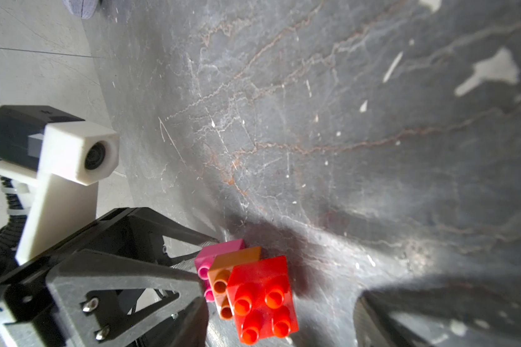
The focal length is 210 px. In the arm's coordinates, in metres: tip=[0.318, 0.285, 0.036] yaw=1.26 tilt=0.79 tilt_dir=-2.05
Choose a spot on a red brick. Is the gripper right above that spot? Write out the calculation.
Red brick: pixel (261, 298)
Going straight down, the gripper lands at: (318, 277)
Error right in the picture ≈ -0.017 m
Error up in the picture ≈ -0.009 m
Picture right, in the arm's axes = (cos(yaw), sin(yaw)) = (cos(1.26), sin(1.26)) = (0.306, 0.952)
Picture up, in the arm's axes = (-sin(yaw), cos(yaw)) = (-0.952, 0.306)
Move = error right × picture right + error up × picture up = -0.017 × (0.306, 0.952) + (-0.009) × (-0.952, 0.306) = (0.003, -0.019) m
Goal = tip + move = (0.318, 0.285) + (0.003, -0.019) = (0.321, 0.266) m
Distance to move = √(0.003² + (-0.019)²) = 0.019 m
Lined up (within 0.02 m)? 0.019 < 0.02, so yes
